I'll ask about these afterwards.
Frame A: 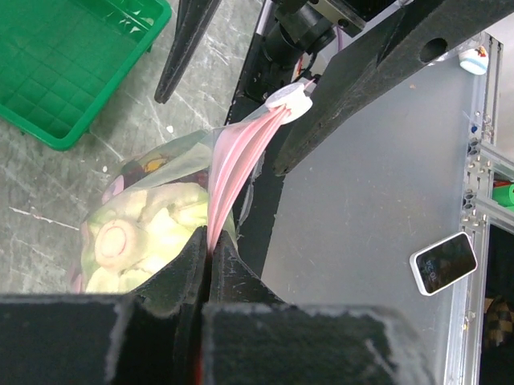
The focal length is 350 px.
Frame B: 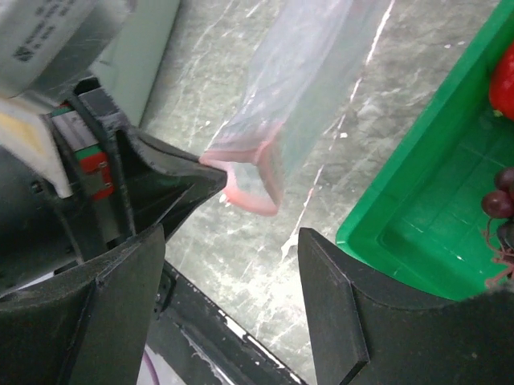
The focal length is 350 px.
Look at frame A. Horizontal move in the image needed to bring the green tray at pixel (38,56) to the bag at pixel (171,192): right.
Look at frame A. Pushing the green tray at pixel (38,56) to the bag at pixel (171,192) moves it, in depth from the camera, closer
